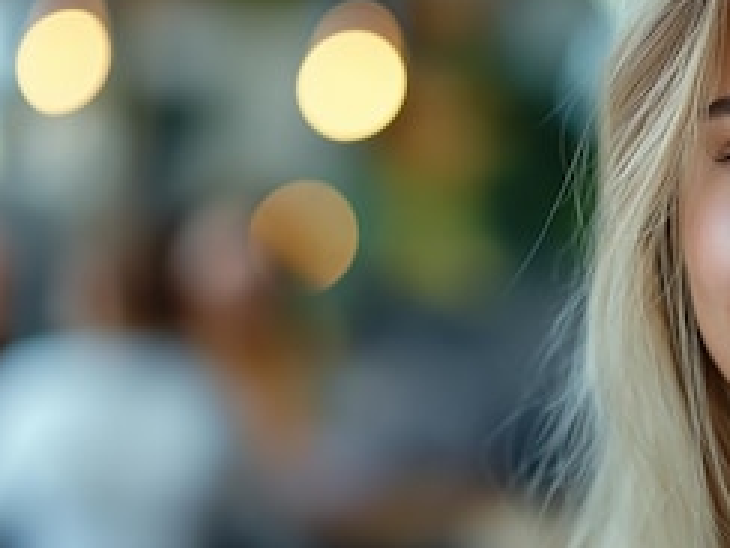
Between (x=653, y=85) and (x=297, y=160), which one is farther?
(x=297, y=160)

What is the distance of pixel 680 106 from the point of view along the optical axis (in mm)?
1586

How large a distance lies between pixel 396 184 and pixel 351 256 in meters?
0.25

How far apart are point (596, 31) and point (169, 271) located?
2.17m

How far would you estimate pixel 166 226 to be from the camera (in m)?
6.16

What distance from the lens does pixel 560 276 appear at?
6868 millimetres

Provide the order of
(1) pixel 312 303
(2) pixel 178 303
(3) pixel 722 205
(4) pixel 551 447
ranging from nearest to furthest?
(3) pixel 722 205 → (4) pixel 551 447 → (2) pixel 178 303 → (1) pixel 312 303

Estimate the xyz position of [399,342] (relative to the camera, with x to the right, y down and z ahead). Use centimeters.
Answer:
(10, 20, 696)

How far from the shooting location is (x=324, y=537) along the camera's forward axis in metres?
5.99

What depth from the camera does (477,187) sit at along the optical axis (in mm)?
7213

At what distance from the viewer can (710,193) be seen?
158cm

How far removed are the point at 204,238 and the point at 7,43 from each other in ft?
4.35

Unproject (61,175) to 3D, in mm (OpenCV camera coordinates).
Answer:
(-841, -273, 6902)

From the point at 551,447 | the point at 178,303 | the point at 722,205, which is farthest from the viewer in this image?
the point at 178,303

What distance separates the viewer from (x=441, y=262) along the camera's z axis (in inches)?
281

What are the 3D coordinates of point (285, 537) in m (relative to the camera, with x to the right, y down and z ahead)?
(-0.19, 0.62, 5.78)

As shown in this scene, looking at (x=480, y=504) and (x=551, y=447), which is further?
(x=480, y=504)

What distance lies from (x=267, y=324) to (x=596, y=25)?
1.74 m

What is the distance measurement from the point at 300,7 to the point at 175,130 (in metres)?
0.52

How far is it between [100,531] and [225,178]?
252cm

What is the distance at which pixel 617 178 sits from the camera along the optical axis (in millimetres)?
1691

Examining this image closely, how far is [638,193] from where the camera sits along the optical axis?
165 centimetres

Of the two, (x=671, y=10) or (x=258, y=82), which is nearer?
(x=671, y=10)
